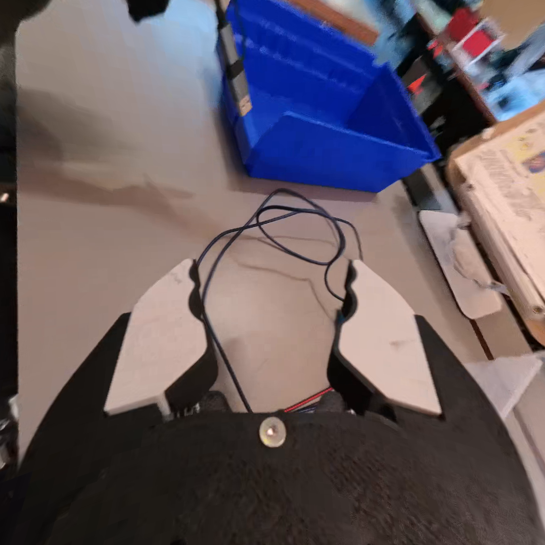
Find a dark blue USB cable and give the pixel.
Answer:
[295,212]

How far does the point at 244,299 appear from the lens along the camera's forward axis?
0.24 meters

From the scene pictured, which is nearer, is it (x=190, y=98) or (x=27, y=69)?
(x=27, y=69)

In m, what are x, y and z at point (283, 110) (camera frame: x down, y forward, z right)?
(-0.274, 0.386, 0.018)

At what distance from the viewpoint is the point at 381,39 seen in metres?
3.20

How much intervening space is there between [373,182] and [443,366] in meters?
0.38

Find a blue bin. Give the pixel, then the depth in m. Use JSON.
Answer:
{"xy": [324, 153], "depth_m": 0.283}

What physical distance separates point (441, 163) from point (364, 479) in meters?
2.97

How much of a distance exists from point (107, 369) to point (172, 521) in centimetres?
4.4

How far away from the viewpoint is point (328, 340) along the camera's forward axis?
10.64 inches

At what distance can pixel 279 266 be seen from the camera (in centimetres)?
27.7

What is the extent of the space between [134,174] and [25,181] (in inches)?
3.27

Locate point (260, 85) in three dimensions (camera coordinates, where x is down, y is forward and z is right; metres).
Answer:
(-0.307, 0.374, -0.020)

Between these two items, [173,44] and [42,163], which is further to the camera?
[173,44]

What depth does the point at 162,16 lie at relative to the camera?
34.2 centimetres

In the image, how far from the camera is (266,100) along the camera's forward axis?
37.6cm

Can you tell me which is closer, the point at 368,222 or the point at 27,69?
the point at 27,69

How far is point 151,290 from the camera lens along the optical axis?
0.322ft

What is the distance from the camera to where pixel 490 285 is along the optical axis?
45.7 cm
